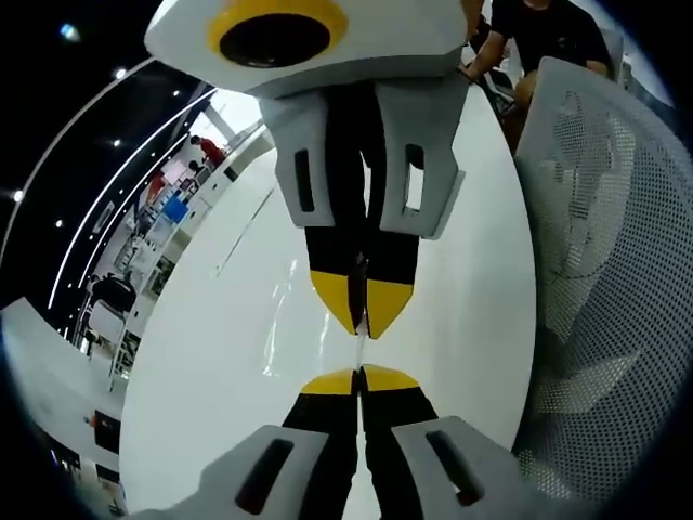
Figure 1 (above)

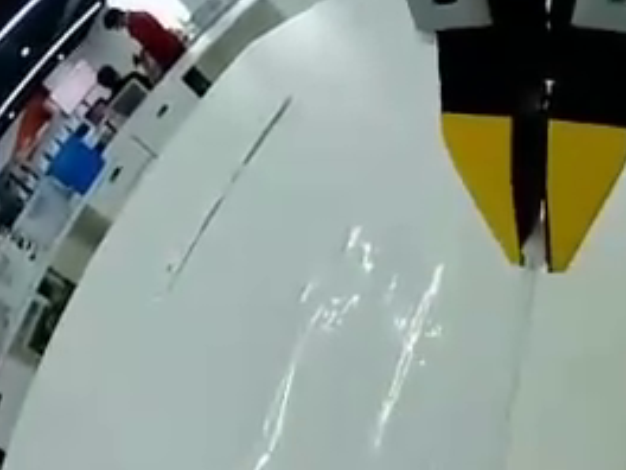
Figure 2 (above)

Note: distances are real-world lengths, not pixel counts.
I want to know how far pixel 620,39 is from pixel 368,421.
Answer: 20.6 centimeters.
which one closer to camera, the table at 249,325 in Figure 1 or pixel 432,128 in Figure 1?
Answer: Pixel 432,128 in Figure 1.
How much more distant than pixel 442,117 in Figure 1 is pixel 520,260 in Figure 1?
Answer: 11.5 centimeters.
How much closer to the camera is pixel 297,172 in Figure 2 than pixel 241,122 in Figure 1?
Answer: 397.0 centimeters.
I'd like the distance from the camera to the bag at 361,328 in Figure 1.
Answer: 12.7 centimeters.
